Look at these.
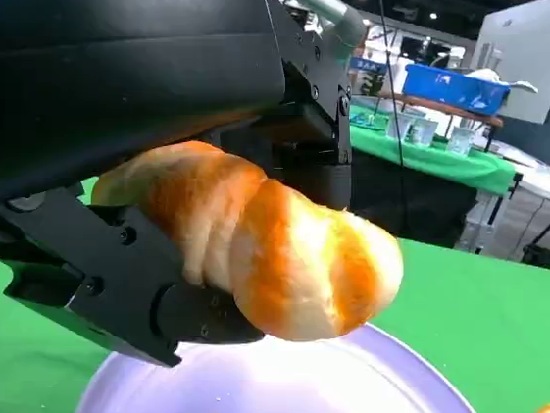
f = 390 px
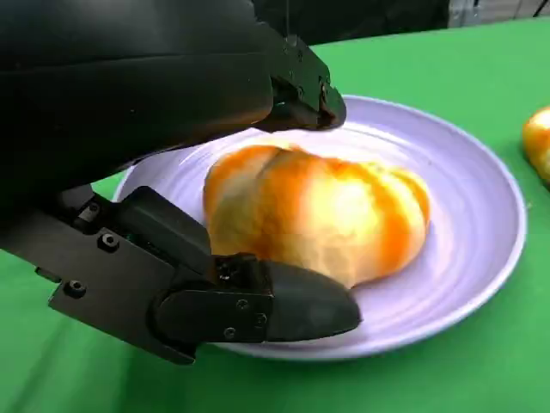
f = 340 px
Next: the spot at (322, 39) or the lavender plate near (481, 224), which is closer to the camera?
the lavender plate near (481, 224)
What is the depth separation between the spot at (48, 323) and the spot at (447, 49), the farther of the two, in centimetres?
22.6 cm
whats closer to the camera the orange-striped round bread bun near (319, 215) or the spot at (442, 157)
the orange-striped round bread bun near (319, 215)
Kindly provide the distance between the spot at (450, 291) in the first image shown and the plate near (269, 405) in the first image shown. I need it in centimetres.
25.3 cm
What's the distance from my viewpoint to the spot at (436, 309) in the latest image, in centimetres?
13.1 cm
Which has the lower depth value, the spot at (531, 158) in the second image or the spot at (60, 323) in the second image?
the spot at (60, 323) in the second image
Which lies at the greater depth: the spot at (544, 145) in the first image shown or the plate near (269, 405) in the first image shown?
the spot at (544, 145) in the first image shown
